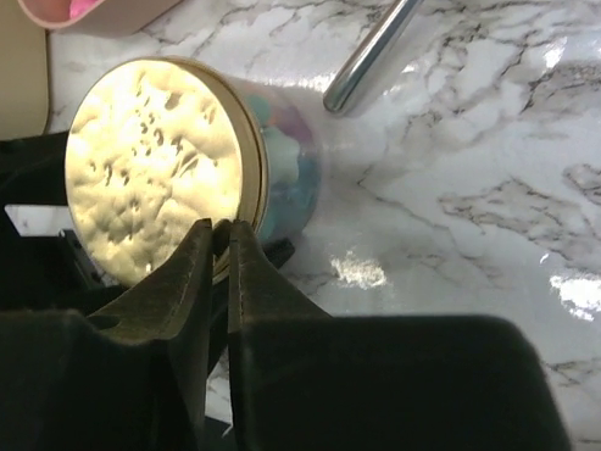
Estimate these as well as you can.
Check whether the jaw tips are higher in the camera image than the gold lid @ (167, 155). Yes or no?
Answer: No.
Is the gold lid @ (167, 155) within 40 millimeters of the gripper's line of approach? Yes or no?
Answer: Yes.
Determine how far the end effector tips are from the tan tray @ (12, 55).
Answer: About 182 millimeters from the tan tray @ (12, 55).
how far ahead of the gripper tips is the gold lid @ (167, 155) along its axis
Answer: Roughly 27 millimeters ahead of the tips.
